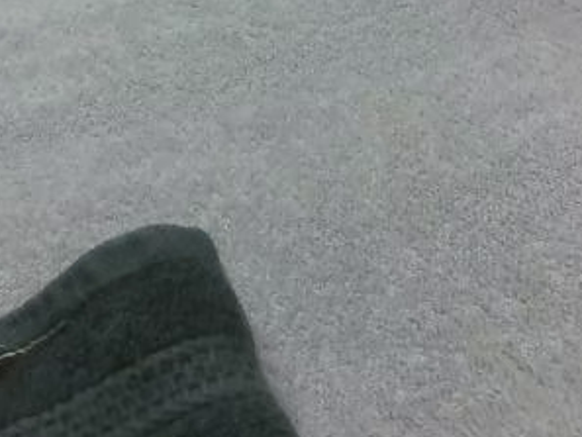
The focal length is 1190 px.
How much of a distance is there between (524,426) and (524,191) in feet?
0.334

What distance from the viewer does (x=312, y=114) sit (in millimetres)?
483

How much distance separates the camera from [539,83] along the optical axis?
47.6 cm

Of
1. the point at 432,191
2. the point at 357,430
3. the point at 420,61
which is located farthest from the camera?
the point at 420,61

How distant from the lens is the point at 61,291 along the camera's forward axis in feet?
1.254

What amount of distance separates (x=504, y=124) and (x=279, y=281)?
0.367 ft

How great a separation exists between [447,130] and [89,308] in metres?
0.165

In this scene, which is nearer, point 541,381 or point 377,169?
point 541,381

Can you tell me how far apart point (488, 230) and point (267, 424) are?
124 mm

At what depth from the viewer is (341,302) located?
41.4 centimetres

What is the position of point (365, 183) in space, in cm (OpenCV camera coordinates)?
(2.8, -1.3, 45.2)

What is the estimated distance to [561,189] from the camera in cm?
43.5

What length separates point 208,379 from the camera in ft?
1.175

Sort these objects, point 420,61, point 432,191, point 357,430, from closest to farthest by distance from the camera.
point 357,430, point 432,191, point 420,61

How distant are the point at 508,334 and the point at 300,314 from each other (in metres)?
0.071

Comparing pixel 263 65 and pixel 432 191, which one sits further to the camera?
pixel 263 65

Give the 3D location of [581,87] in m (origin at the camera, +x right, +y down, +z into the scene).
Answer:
(0.115, -0.052, 0.470)

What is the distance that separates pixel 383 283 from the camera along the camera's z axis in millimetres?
417

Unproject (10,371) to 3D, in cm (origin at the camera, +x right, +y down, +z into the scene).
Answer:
(-8.8, 4.8, 37.9)

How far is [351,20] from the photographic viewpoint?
1.708 feet

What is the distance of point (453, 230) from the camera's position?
0.429m

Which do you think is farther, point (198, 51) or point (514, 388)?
point (198, 51)

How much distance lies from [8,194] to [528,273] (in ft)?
0.677
